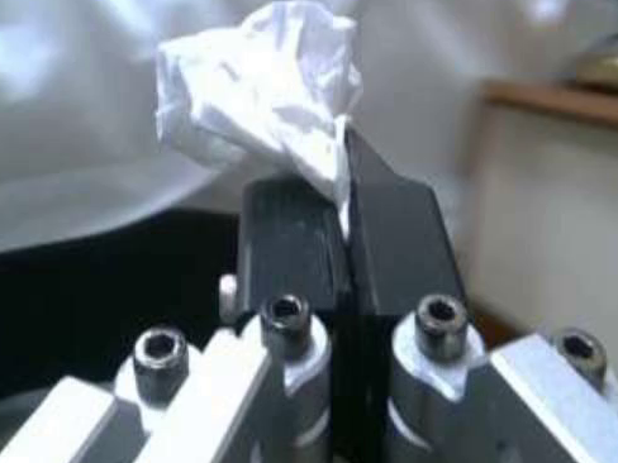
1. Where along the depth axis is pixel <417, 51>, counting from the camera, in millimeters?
571 mm
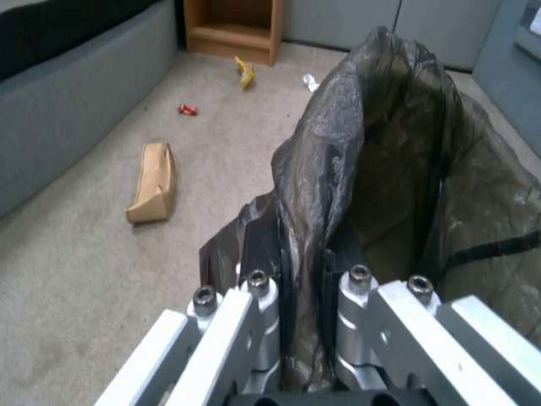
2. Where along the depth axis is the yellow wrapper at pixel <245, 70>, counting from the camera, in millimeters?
996 mm
